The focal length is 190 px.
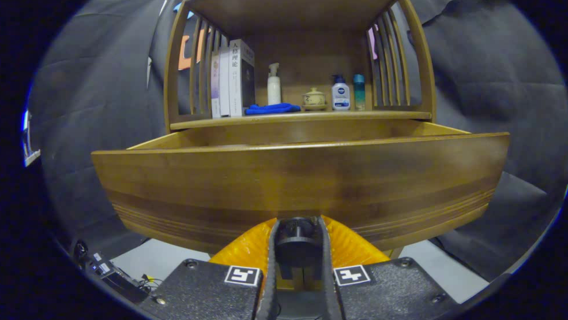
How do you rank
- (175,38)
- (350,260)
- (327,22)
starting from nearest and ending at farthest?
(350,260) < (175,38) < (327,22)

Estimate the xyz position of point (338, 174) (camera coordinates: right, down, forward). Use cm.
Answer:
(4.0, 1.3, 13.5)

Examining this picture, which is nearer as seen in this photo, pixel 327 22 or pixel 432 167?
pixel 432 167

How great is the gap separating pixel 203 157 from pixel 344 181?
110 mm

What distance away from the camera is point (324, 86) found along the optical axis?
1.965 ft

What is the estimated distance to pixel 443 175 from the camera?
0.128 m

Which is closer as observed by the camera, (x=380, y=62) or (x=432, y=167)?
(x=432, y=167)

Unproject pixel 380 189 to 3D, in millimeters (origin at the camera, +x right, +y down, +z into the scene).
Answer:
(79, 29, 137)

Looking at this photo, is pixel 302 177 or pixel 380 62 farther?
pixel 380 62

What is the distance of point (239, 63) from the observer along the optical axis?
474mm

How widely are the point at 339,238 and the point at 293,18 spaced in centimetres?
66.9

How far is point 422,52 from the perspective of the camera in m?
0.229

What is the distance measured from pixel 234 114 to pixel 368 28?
58.9cm

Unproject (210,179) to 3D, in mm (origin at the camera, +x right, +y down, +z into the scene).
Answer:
(-59, 19, 142)

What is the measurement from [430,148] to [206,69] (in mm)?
593

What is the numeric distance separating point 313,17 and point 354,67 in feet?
0.851

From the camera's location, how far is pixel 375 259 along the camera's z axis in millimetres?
77

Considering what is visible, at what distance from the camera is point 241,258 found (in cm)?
9.1

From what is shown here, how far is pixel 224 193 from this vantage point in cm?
14.6

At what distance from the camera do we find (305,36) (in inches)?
21.10

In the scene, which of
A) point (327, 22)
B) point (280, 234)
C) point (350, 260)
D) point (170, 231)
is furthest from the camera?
point (327, 22)

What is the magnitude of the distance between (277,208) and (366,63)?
2.188 feet

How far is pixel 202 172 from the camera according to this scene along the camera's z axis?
0.460 feet
